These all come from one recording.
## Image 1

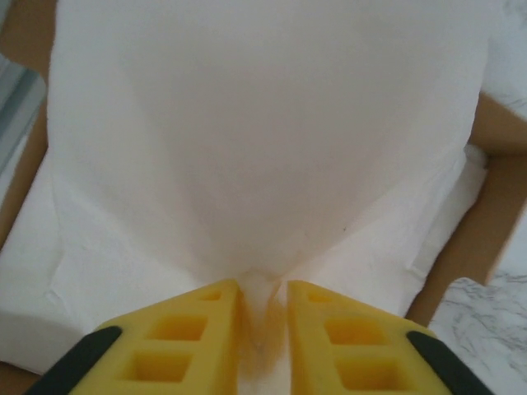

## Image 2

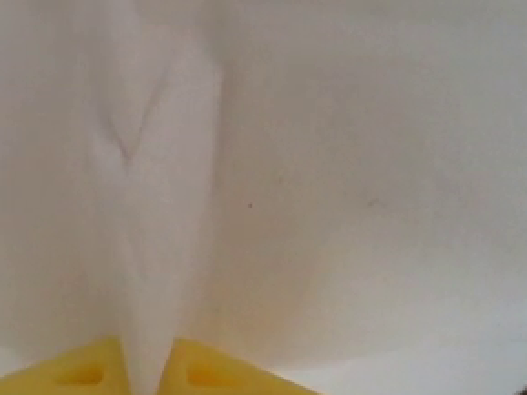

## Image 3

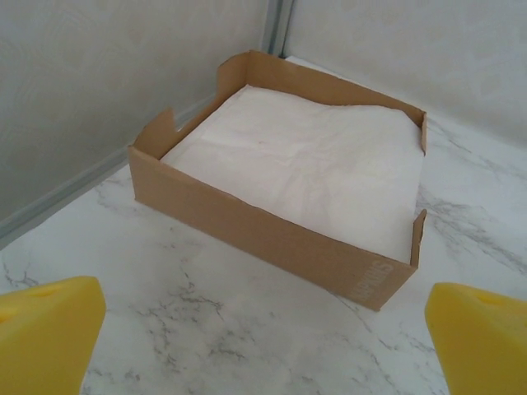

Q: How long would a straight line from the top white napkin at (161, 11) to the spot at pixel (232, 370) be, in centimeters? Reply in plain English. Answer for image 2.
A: Roughly 6 cm.
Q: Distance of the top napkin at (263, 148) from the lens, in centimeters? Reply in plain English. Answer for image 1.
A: Roughly 11 cm.
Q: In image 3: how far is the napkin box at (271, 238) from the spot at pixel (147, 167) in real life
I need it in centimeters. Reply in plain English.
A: I'd say 10 cm.
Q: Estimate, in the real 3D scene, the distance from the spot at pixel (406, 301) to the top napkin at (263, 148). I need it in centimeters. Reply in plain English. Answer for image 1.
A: Looks like 12 cm.
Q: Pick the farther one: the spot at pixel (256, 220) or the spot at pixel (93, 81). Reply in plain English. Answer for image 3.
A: The spot at pixel (93, 81).
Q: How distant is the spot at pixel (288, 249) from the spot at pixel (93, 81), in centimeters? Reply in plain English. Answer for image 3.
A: Best guess: 22 cm.
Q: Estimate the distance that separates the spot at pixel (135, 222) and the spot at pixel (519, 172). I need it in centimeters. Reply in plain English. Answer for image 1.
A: Looks like 16 cm.
